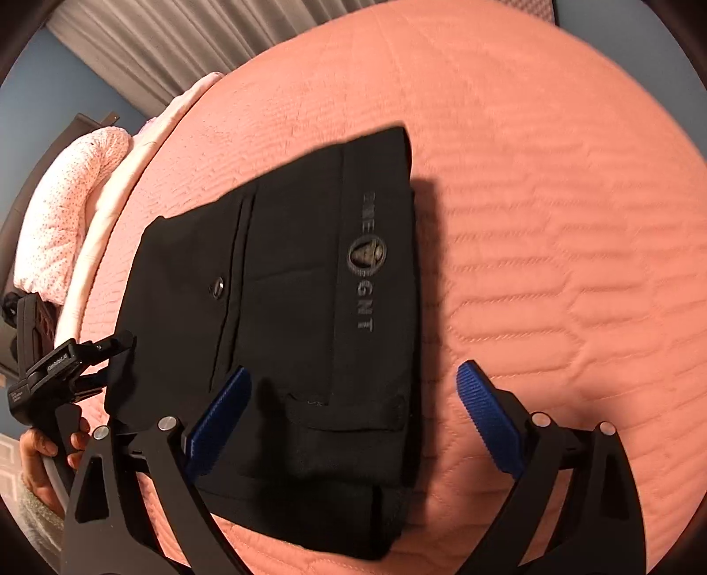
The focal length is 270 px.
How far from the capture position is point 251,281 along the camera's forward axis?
0.165 metres

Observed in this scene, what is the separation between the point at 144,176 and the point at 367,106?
2.269ft

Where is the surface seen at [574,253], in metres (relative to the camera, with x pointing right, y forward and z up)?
(0.123, 0.114, 0.020)

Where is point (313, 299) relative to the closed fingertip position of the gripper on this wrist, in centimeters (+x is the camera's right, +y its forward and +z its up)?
(-2.2, 1.3, 3.2)

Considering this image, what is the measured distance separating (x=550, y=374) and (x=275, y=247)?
0.170 m

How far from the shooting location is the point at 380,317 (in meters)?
0.121

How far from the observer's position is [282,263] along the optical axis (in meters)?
0.159

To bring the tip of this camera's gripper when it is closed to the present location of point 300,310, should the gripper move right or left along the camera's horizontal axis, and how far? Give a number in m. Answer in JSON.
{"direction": "left", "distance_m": 0.029}

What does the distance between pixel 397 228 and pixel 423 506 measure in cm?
13.5

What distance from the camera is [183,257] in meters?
0.215

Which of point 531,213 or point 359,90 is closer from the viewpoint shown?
point 531,213

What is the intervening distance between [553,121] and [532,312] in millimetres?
181

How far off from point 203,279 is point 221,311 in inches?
1.66

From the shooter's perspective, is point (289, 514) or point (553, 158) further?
point (553, 158)

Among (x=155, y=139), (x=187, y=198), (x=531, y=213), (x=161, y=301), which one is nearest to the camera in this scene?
(x=531, y=213)

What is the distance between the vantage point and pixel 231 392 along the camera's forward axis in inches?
3.80

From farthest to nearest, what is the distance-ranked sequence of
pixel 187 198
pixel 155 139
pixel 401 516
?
1. pixel 155 139
2. pixel 187 198
3. pixel 401 516

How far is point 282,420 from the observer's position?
0.399 feet

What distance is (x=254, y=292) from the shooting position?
16.1 cm

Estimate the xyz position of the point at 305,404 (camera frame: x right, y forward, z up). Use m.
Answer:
(-0.023, 0.120, -0.054)

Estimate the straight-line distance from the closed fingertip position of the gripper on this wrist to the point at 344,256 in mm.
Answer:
55

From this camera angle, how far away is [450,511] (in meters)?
0.088

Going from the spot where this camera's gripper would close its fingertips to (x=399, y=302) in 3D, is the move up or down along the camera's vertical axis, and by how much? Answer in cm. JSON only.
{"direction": "up", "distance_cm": 3.1}

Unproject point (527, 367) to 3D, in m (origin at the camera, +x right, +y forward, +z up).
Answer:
(0.080, 0.103, -0.036)

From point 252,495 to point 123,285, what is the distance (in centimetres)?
38.3

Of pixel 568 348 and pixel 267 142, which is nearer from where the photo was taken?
pixel 568 348

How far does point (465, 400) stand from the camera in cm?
9.9
